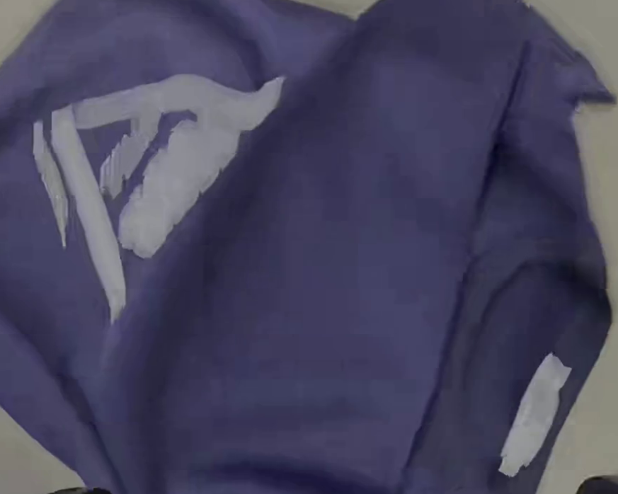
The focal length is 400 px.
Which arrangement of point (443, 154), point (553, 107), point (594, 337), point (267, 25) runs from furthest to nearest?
point (267, 25) > point (553, 107) > point (443, 154) > point (594, 337)

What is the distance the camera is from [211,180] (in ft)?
0.83

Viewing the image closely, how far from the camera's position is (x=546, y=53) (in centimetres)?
30.9

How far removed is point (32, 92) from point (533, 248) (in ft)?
1.46

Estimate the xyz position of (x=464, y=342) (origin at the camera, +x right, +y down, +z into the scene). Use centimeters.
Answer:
(8.1, 5.0, 19.6)

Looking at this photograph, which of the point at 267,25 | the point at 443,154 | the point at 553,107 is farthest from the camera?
the point at 267,25

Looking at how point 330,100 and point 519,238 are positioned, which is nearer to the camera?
point 519,238

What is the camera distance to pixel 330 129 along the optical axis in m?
0.27

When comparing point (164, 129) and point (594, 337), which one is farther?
point (164, 129)

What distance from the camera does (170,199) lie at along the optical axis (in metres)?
0.25

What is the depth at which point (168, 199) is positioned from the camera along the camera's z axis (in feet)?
0.81

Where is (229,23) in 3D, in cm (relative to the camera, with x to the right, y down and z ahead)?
(-7.8, -21.4, 34.6)

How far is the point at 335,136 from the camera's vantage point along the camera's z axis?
0.27 m

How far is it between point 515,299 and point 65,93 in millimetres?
389

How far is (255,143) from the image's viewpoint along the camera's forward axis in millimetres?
264

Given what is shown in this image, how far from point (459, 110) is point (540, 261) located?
125 millimetres

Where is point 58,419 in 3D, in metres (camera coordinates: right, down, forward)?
(-0.152, 0.097, 0.196)

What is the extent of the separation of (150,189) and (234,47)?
158mm

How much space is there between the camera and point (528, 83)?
29.1 cm

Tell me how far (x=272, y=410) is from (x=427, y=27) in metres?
0.33

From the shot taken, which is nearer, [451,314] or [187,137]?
[451,314]

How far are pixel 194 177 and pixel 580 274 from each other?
254 mm

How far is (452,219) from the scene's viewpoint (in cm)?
22.8
